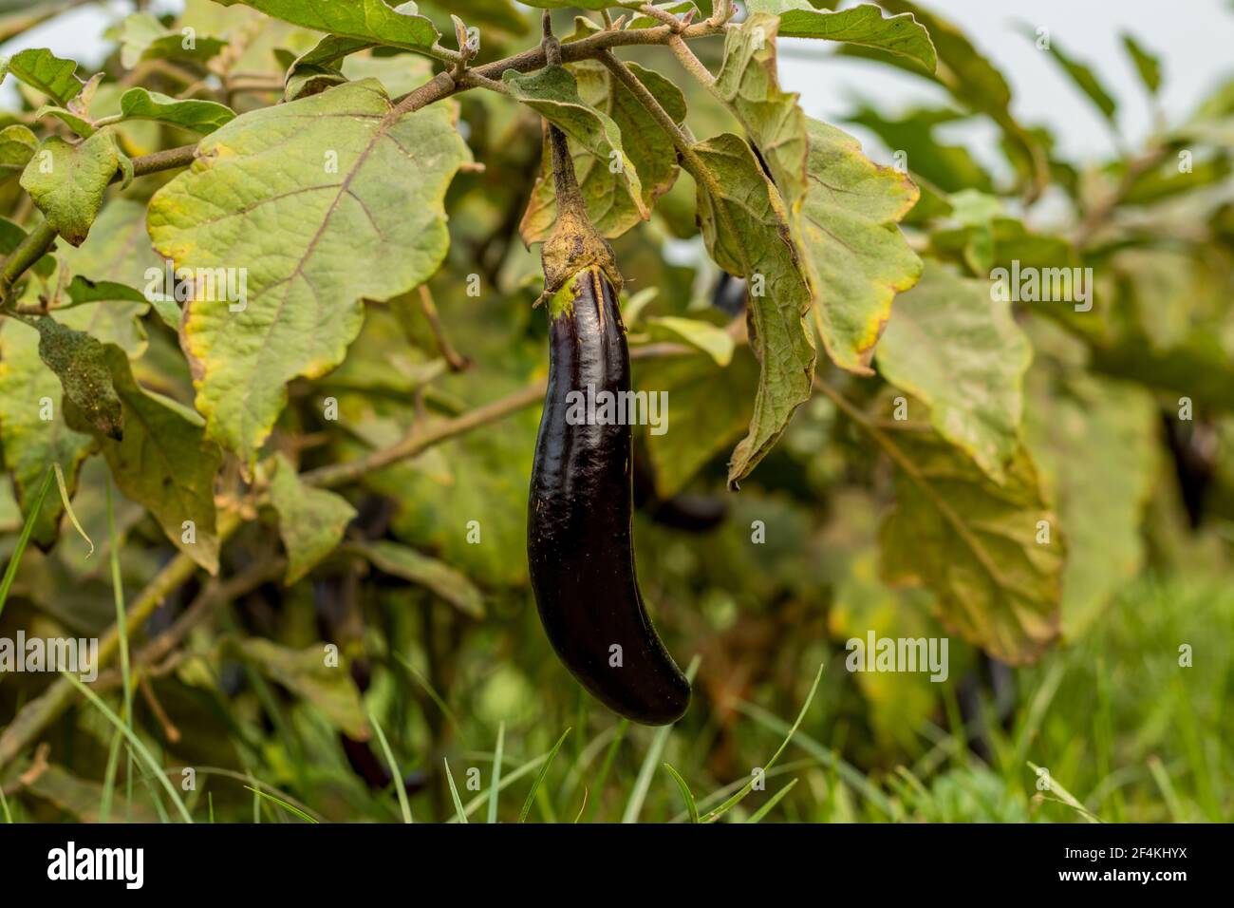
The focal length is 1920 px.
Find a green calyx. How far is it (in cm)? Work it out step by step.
Pixel: (572, 229)
Endpoints: (555, 126), (578, 272)
Apparent span = √((578 − 555)² + (272 − 126)²) = 148 px
Actual span ≈ 5.1 cm
Depth = focal length × actual span / apparent span = 1920 × 5.1 / 148 = 66.2 cm
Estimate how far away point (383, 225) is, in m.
0.651
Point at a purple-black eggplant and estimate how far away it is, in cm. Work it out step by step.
Pixel: (591, 477)
Endpoints: (547, 28), (621, 714)
Apparent span = √((621 − 547)² + (714 − 28)²) = 690 px
Actual span ≈ 23.3 cm
Depth = focal length × actual span / apparent span = 1920 × 23.3 / 690 = 64.8 cm
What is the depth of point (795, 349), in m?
0.643
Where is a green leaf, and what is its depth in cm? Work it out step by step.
Pixel: (304, 238)
Endpoints: (200, 409), (389, 102)
Apparent span = √((389 − 200)² + (409 − 102)²) = 361 px
Actual span ≈ 12.1 cm
Depth = focal length × actual span / apparent span = 1920 × 12.1 / 361 = 64.4 cm
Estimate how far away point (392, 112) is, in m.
0.674
